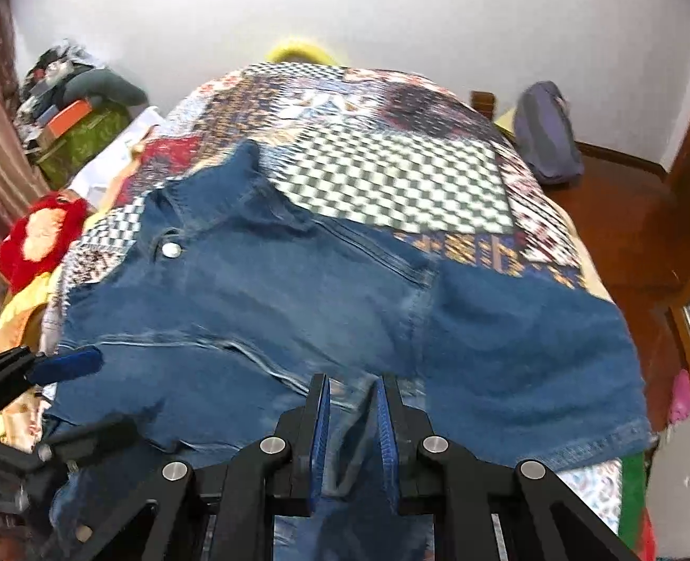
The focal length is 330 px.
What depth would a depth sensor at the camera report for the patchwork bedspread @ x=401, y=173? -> 38.0 centimetres.
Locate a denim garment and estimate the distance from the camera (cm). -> x=295, y=300, 27.7 centimetres
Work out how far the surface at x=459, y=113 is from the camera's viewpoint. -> 50.8 centimetres.
